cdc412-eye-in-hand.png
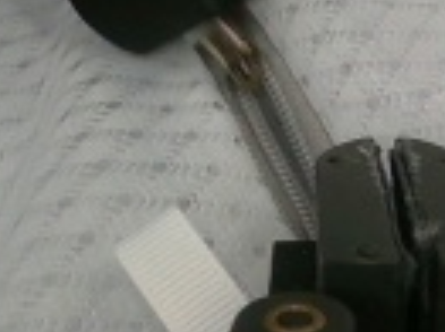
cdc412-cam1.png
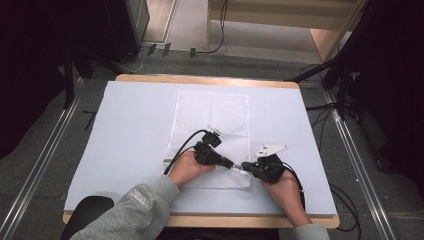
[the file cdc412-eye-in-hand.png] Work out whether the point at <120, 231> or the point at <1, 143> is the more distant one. point at <1, 143>
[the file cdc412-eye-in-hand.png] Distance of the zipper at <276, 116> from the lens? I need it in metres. 0.123
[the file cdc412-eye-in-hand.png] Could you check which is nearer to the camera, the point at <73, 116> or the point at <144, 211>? point at <144, 211>
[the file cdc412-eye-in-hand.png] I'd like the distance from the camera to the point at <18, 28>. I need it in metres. 0.147
